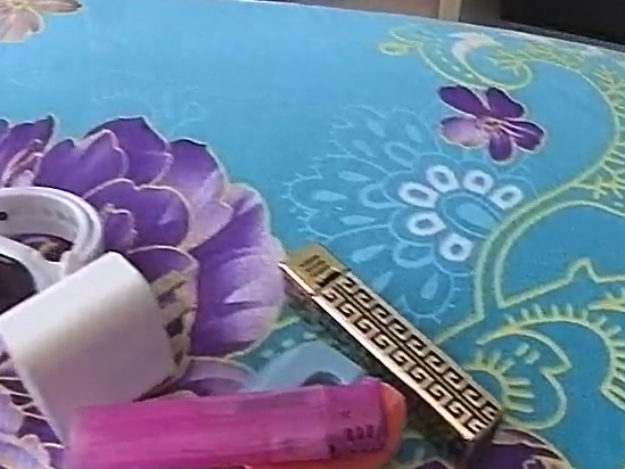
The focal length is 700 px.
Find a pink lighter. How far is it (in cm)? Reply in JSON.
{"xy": [307, 425], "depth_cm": 16.6}
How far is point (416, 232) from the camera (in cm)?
23.8
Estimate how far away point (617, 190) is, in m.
0.243
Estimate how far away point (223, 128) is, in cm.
28.2
